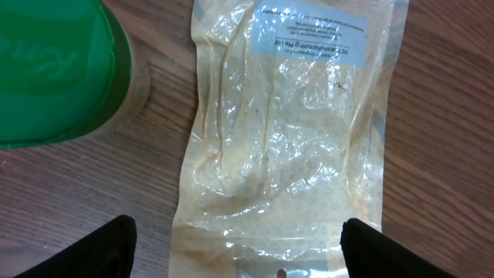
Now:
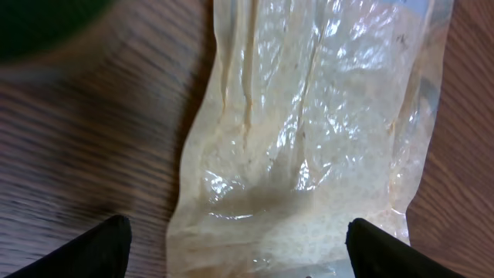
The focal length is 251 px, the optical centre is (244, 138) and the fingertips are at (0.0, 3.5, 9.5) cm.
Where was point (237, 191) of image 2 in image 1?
[220, 199]
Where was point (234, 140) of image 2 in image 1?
[214, 164]
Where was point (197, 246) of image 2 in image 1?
[193, 236]
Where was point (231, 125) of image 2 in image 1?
[211, 153]
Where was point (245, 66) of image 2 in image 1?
[217, 115]
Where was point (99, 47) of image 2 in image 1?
[132, 109]
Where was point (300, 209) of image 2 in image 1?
[266, 214]
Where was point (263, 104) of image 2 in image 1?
[231, 139]
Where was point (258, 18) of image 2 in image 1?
[223, 85]
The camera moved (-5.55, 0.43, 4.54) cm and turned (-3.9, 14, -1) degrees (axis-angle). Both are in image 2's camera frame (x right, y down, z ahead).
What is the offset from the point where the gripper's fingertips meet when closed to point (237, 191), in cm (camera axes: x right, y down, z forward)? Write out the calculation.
Same point in image 1: (220, 199)
Lens distortion: small
Without the rotation = (220, 199) rotated by (3.9, -14, 1) degrees = (155, 183)
Disparity in x = 155 − 237 = -82 px
Pixels from centre = 155 − 244 = -89 px
Depth = (focal length × move right − pixels from centre × move ahead) ÷ disparity = (251 × (-5.55) − (-89) × 4.54) ÷ (-82) = (-1393.05 − (-404.06)) ÷ (-82) = -988.99 ÷ (-82) = 12.1 cm
Right of the camera = (x − centre x) × depth ÷ focal length = (237 − 244) × 12.1 ÷ 251 = -0.3 cm
Down from the camera = (y − centre y) × depth ÷ focal length = (191 − 138) × 12.1 ÷ 251 = 2.6 cm
Offset = (right, down, depth) − fingertips = (-0.3, 2.6, 12.1) − (0.0, 3.5, 9.5) = (-0.3, -0.9, 2.6) cm
Would closing now pinch that exact spot? no
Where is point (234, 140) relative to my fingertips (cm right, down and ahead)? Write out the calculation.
Same point in image 1: (214, 164)
Lens distortion: small
Without the rotation = (214, 164) rotated by (3.9, -14, 1) degrees = (149, 147)
Disparity in x = 149 − 234 = -85 px
Pixels from centre = 149 − 244 = -95 px
Depth = (focal length × move right − pixels from centre × move ahead) ÷ disparity = (251 × (-5.55) − (-95) × 4.54) ÷ (-85) = (-1393.05 − (-431.3)) ÷ (-85) = -961.75 ÷ (-85) = 11.3 cm
Right of the camera = (x − centre x) × depth ÷ focal length = (234 − 244) × 11.3 ÷ 251 = -0.5 cm
Down from the camera = (y − centre y) × depth ÷ focal length = (140 − 138) × 11.3 ÷ 251 = 0.1 cm
Offset = (right, down, depth) − fingertips = (-0.5, 0.1, 11.3) − (0.0, 3.5, 9.5) = (-0.5, -3.4, 1.8) cm
Would closing now pinch that exact spot? no
